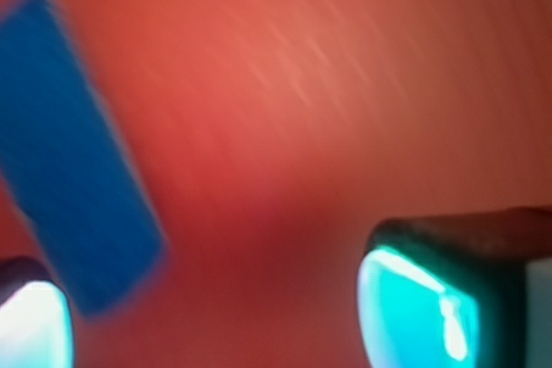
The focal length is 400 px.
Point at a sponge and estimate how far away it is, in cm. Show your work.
Position in the image: (57, 148)
Edges: (5, 180), (111, 128)
Size in the image = √((111 − 5)² + (180 − 128)²) = 118 px
Real size ≈ 3.3 cm
Depth = focal length × real size ÷ size in the image = 400 × 3.3 ÷ 118 = 11.2 cm
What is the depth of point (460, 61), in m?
0.11
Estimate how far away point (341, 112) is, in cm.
10.8
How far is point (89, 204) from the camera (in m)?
0.11
